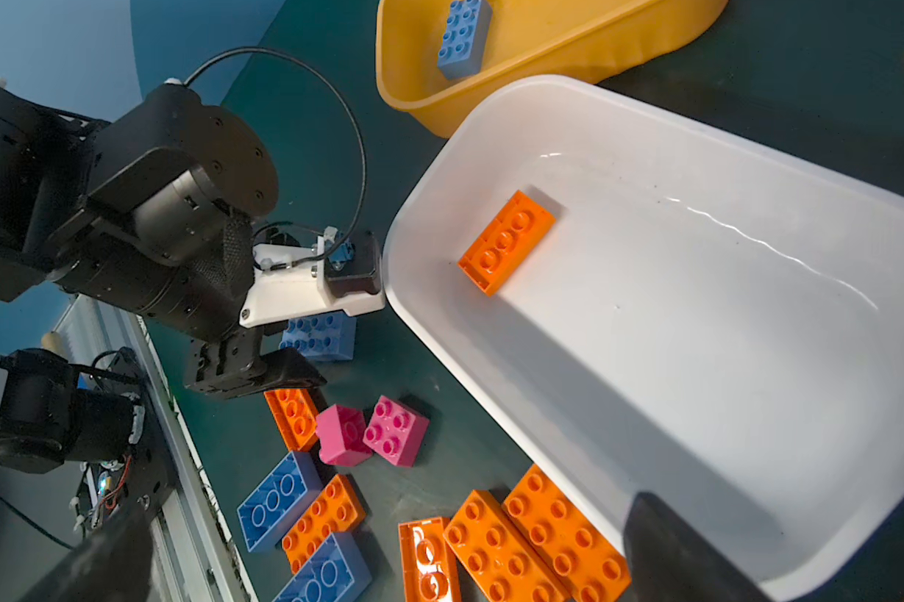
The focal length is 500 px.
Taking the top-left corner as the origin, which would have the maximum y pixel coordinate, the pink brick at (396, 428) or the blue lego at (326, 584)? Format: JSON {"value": "the blue lego"}
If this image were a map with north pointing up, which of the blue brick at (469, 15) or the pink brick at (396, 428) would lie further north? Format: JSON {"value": "the blue brick"}
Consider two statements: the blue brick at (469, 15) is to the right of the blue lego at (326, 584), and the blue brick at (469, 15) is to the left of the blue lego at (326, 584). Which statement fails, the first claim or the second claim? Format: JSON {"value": "the second claim"}
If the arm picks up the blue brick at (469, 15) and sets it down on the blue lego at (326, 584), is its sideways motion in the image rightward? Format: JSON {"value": "no"}
